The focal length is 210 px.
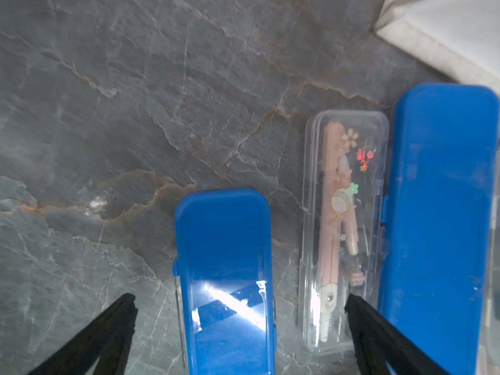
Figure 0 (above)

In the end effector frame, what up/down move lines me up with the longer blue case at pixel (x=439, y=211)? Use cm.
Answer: 2.2cm up relative to the gripper axis.
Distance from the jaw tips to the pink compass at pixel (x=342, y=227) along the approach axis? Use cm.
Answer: Estimated 3.8cm.
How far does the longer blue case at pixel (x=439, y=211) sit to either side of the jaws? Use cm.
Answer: Approximately 11.2cm to the right.
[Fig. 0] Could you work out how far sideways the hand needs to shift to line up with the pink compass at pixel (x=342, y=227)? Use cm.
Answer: 6.0cm to the right or so.
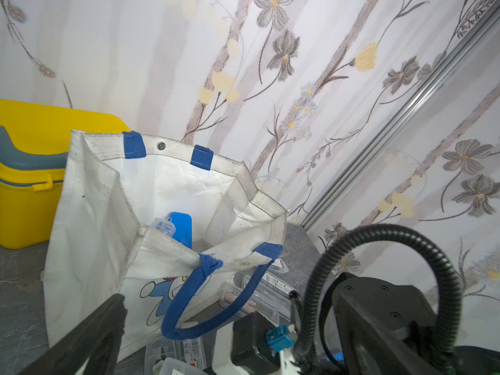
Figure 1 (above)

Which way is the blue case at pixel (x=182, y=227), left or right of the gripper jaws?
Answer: From what I can see, left.
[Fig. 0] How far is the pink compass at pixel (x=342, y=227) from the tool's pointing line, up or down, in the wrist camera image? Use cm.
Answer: Moving 1.1cm up aligns it.
